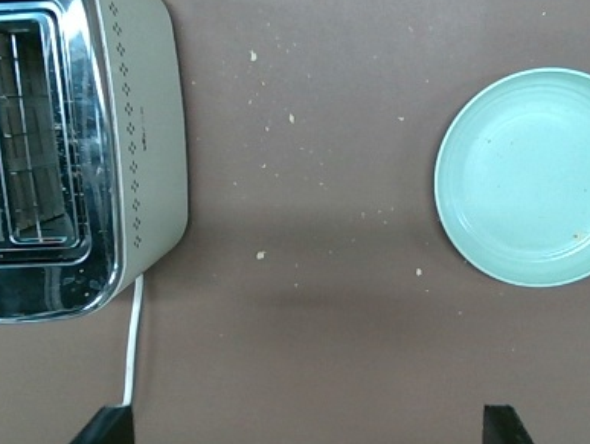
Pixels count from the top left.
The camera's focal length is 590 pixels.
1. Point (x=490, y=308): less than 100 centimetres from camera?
yep
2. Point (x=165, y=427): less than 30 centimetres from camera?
nope
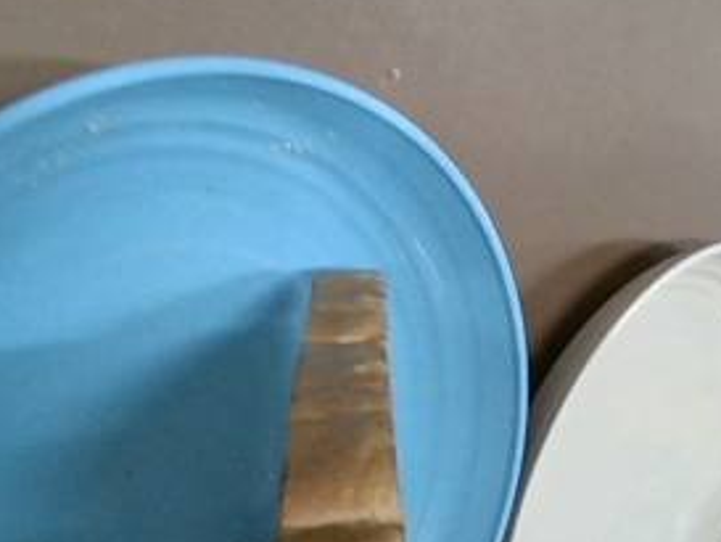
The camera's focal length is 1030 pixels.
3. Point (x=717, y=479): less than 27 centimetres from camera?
nope
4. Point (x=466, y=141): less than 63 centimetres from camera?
yep
